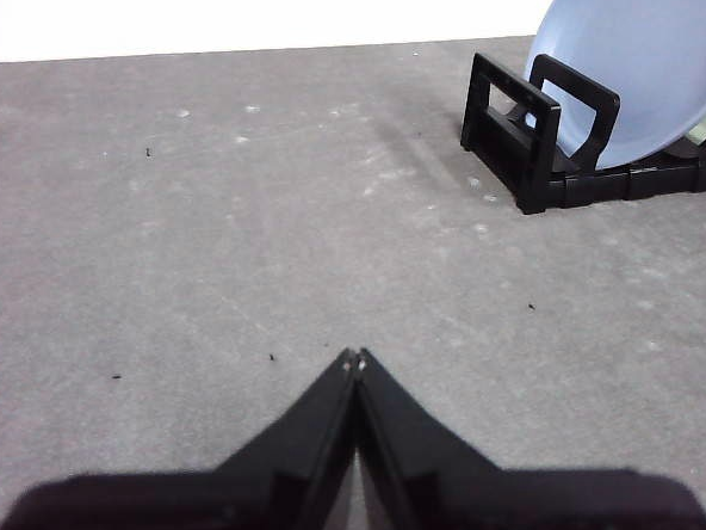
**Question:** How far off is pixel (x=150, y=42) from whoever took this picture? Roughly is fine.
**Answer:** 65 cm

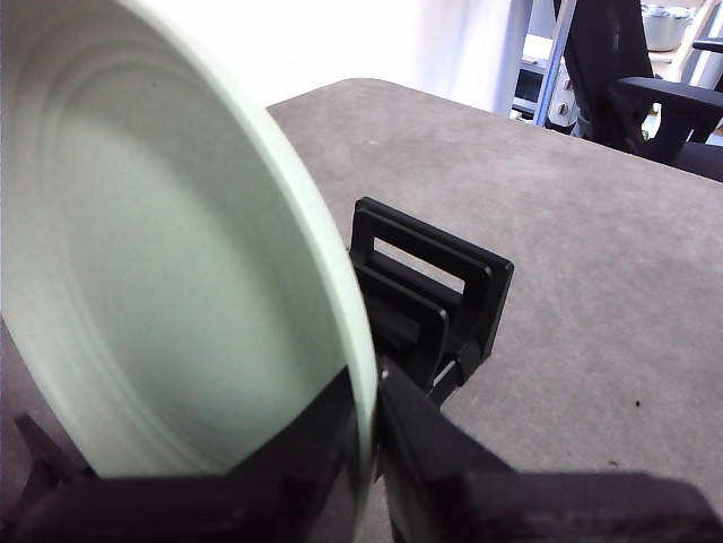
**Question:** How far off is pixel (x=464, y=419) from whoever took this picture? Roughly is fine.
**Answer:** 31 cm

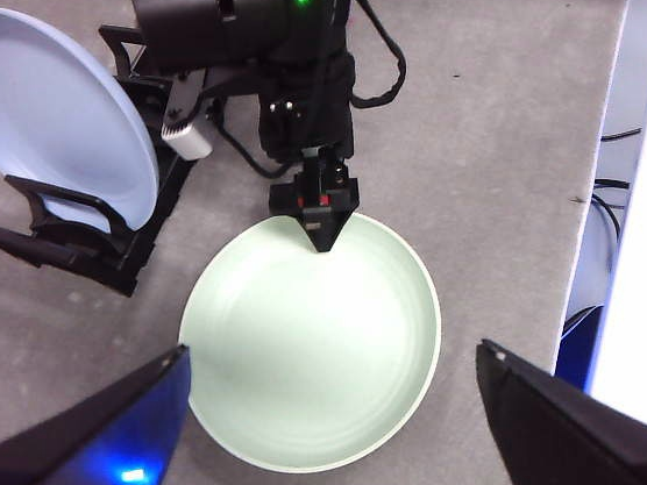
**Question:** How far off is pixel (x=525, y=268) from whoever took this picture? Roughly is fine.
**Answer:** 40 cm

